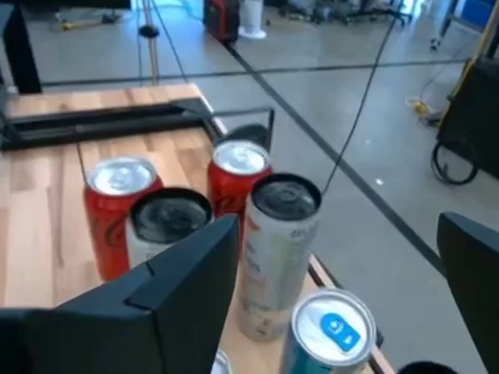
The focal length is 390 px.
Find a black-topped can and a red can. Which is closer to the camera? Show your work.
Black-topped can: at (169, 213), depth ≈ 26.4 cm
Red can: at (124, 178), depth ≈ 33.0 cm
Comparison: 26.4 < 33.0
Closer: black-topped can
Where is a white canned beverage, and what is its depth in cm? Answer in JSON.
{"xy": [283, 199], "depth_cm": 29.4}
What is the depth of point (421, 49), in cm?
431.5
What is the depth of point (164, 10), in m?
4.089
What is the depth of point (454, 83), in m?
3.605
